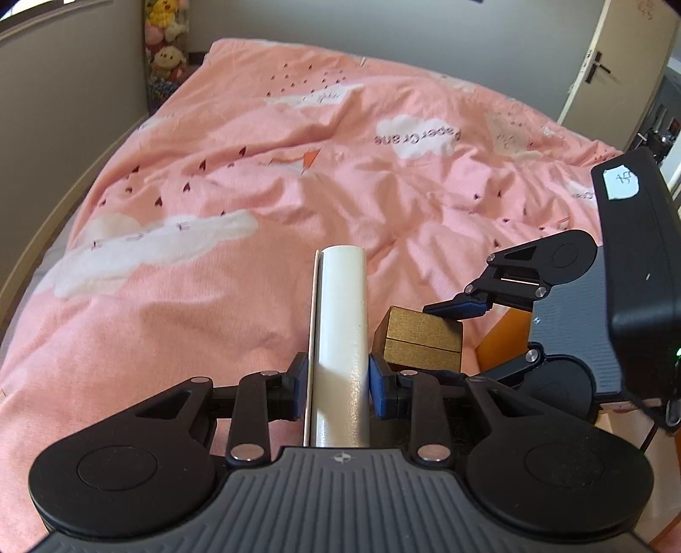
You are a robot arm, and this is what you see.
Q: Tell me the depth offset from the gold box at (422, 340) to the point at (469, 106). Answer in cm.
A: Approx. 39.1 cm.
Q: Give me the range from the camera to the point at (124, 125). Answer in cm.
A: Approx. 129.0 cm.
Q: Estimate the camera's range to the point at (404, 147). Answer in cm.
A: Approx. 54.6 cm.
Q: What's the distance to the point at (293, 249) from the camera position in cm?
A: Approx. 29.7 cm.
